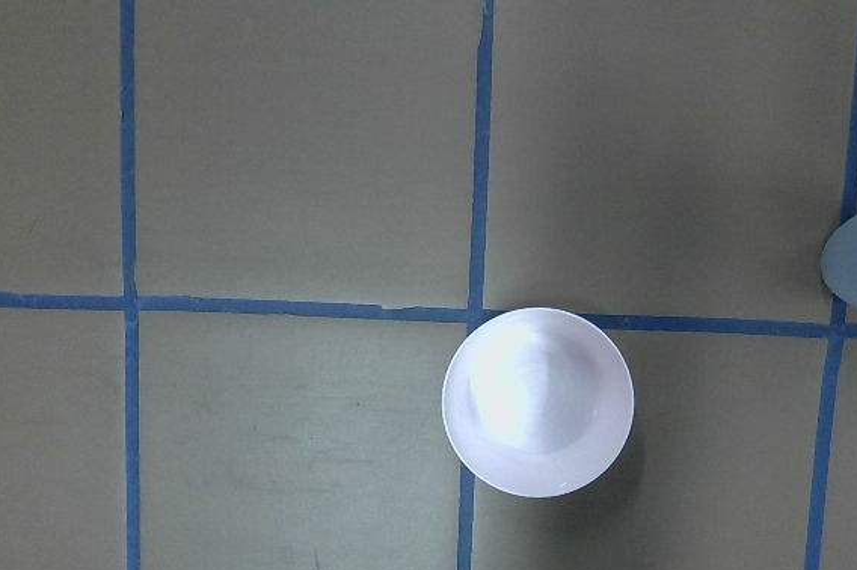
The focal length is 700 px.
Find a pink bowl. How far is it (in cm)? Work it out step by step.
Position in the image: (537, 398)
Endpoints: (442, 403), (634, 403)
Size in the image = 634 - 442 = 192 px
True size ≈ 12.1 cm
Distance from the camera = focal length · true size / size in the image = 700 · 12.1 / 192 = 44.1 cm
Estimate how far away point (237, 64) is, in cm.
45.9
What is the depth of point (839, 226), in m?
0.447
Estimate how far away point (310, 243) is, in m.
0.470
